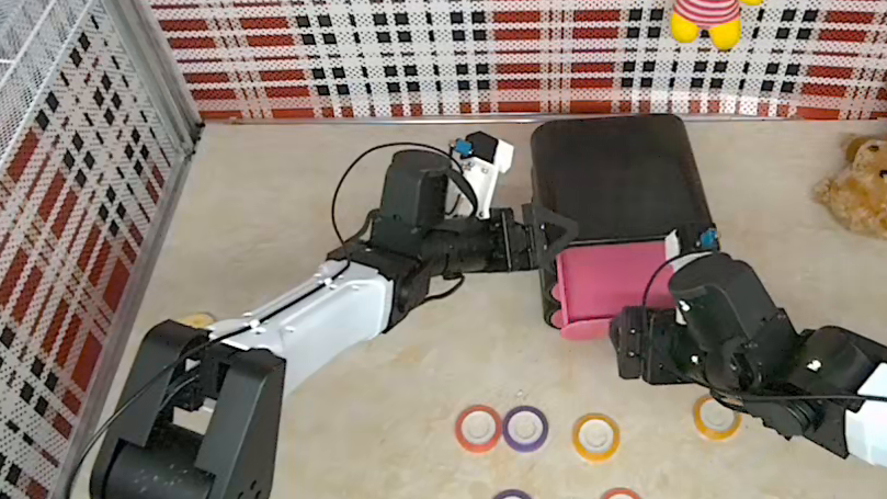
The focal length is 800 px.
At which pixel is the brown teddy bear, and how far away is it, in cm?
(883, 186), 104.2 cm
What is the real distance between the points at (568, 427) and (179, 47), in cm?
78.6
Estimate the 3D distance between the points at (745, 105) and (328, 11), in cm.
65.7
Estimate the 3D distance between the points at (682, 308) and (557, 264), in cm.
26.1
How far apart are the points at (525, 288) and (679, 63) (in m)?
0.436
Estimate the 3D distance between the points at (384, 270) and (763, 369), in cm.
31.8
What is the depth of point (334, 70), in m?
1.227
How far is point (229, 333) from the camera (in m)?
0.523
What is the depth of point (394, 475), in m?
0.895
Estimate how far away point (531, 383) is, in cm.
96.5
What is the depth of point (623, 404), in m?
0.956
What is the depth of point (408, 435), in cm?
92.1
